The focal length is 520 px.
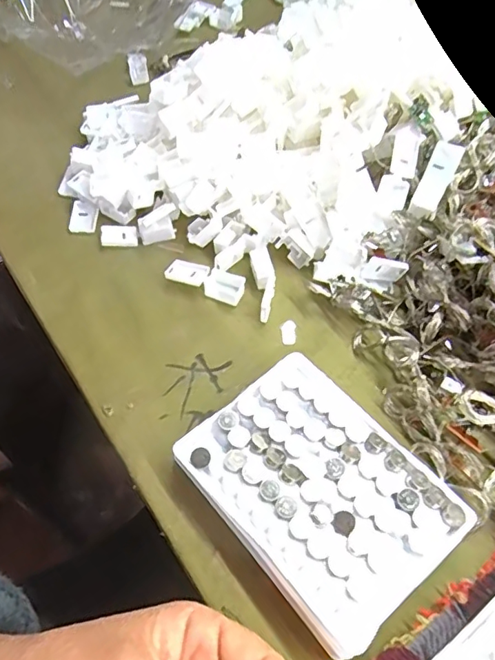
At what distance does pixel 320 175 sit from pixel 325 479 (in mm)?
207

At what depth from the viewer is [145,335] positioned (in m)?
0.344

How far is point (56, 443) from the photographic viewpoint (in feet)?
3.712

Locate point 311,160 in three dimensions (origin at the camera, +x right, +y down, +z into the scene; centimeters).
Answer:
(4.5, -11.8, 36.5)

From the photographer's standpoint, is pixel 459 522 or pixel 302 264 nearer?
pixel 459 522

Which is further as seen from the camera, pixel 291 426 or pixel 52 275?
pixel 52 275

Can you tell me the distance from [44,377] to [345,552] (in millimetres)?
996

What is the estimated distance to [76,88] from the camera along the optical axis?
483 mm

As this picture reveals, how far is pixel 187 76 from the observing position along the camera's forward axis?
403 mm

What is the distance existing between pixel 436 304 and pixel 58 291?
10.01 inches

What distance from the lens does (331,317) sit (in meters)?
0.357

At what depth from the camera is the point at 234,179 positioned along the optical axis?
38.2 centimetres

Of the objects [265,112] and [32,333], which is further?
[32,333]

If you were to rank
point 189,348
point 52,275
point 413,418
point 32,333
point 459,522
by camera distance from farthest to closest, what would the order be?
point 32,333
point 52,275
point 189,348
point 413,418
point 459,522

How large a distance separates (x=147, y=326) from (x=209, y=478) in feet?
0.395

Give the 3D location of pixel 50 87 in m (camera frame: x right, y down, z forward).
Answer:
(-0.179, -0.221, 0.474)

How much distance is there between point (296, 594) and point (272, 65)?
36.1cm

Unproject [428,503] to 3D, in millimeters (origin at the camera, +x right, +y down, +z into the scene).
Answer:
(91, 87, 261)

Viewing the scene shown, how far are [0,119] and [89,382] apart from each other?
0.978 ft

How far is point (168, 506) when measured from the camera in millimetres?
282

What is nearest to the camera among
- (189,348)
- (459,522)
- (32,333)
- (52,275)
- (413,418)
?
(459,522)

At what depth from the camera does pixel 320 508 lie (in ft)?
0.837

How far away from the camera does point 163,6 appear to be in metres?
0.592
